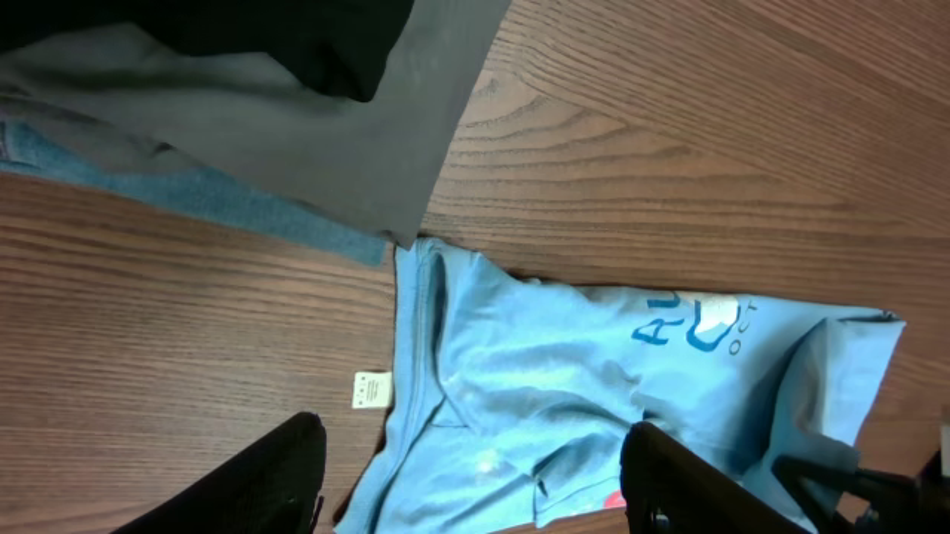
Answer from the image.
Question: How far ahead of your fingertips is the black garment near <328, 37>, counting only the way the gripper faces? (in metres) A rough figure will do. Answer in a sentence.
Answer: The along-axis distance from the fingertips to the black garment near <328, 37> works out to 0.09 metres.

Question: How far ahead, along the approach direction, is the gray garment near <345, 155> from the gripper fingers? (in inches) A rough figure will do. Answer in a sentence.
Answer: The forward distance from the fingertips along the gripper's axis to the gray garment near <345, 155> is 5 inches.

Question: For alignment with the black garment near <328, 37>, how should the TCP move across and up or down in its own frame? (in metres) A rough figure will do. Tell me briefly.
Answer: Go 0.04 metres to the left and 0.07 metres up.

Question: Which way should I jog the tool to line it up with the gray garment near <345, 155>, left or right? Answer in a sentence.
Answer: To reach the gray garment near <345, 155>, the hand has to go left.

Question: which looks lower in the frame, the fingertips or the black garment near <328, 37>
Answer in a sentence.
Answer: The fingertips are lower in the frame.

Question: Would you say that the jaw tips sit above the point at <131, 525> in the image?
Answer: Yes.

